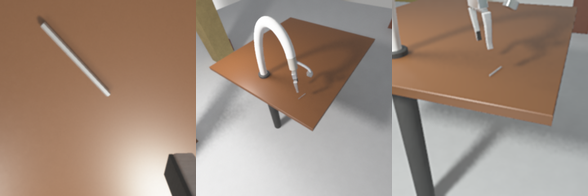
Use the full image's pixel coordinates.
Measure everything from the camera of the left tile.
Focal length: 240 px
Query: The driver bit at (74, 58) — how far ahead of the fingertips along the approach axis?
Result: Roughly 3.3 in.
